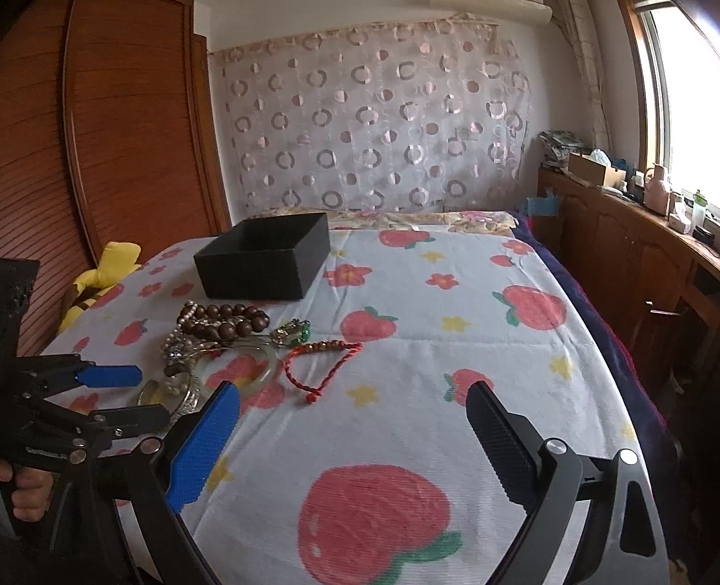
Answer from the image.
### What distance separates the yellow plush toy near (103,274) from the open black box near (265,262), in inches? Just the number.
25.9

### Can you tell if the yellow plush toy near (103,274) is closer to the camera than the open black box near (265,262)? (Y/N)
N

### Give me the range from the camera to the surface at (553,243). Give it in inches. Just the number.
61.4

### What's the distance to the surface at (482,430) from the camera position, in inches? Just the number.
3.5

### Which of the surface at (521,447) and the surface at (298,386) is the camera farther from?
surface at (298,386)

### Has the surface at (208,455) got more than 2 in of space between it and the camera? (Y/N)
Y

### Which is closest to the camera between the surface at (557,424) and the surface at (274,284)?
surface at (557,424)

